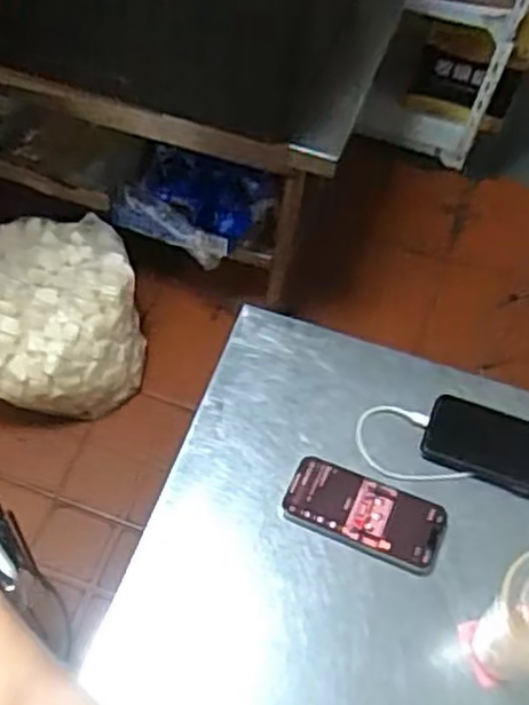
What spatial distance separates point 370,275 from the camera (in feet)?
6.625

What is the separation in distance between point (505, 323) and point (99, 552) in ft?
3.514

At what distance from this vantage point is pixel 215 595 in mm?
688

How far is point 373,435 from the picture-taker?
80.5 cm

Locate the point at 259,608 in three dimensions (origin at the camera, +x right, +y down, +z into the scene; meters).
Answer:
(-0.004, 0.231, 0.688)

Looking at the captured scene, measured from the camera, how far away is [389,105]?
2.290 meters

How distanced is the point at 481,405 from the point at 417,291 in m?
1.191

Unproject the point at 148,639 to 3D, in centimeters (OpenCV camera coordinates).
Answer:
(-10.1, 25.1, 65.4)

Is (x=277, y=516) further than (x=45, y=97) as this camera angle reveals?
No

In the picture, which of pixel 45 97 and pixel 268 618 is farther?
pixel 45 97

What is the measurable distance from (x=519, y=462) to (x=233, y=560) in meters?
0.296

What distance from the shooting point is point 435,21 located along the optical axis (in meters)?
2.081

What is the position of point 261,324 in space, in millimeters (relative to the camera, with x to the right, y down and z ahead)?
(-7, -24, 874)

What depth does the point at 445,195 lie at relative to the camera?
6.781 feet

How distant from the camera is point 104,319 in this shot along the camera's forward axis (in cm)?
153.5

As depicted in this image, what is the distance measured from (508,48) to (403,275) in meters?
0.557

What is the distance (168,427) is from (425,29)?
3.700 feet

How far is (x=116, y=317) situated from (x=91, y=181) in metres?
0.318

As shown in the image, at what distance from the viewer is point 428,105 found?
89.17 inches

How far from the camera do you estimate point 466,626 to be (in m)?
0.706
